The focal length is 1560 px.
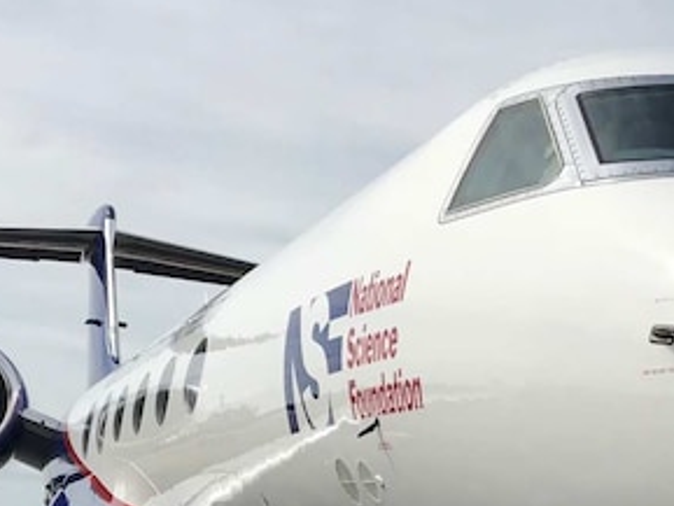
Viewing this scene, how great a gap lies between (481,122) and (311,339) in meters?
1.48

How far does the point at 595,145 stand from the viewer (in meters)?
5.92

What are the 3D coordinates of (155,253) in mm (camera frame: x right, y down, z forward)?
(-2623, 10, 23459)

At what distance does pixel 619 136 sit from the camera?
589cm

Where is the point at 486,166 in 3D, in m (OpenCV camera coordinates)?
(0.63, -0.36, 6.56)

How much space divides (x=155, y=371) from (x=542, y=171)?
629 centimetres

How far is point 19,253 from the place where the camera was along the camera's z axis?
22696mm

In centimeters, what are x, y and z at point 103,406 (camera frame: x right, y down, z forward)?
(-202, 135, 1403)

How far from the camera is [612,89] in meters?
6.19

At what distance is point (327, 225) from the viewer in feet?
28.5

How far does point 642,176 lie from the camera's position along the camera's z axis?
5555mm

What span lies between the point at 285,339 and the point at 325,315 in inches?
26.6

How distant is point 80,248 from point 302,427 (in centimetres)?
1534

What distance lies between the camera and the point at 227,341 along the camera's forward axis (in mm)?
9636

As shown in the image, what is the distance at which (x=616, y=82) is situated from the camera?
20.4 ft

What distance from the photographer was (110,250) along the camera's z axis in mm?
21905
